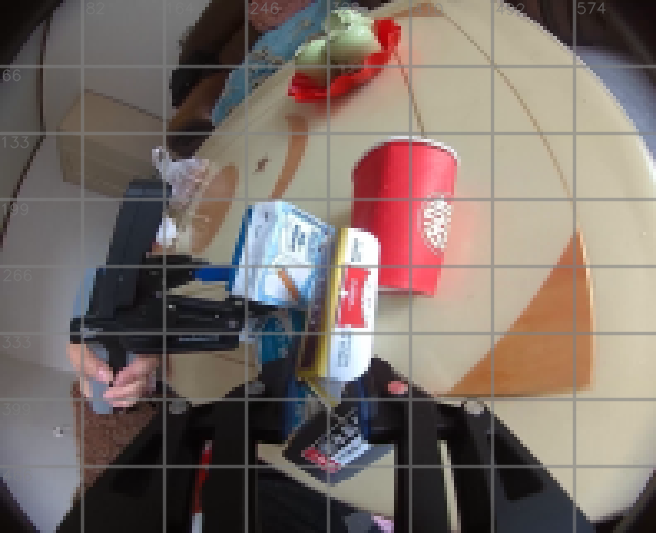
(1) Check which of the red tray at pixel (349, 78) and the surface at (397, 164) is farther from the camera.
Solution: the red tray at pixel (349, 78)
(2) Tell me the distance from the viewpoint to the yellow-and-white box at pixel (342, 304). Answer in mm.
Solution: 94 mm
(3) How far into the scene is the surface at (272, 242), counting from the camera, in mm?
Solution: 146 mm
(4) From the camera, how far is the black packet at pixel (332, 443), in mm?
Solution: 136 mm
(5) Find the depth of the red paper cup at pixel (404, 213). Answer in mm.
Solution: 123 mm
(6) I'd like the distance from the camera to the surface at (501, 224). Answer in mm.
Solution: 132 mm
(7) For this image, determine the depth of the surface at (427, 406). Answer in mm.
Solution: 68 mm
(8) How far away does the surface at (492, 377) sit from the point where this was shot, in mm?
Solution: 118 mm
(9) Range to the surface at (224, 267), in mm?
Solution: 242 mm
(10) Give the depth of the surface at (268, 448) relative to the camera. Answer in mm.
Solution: 224 mm
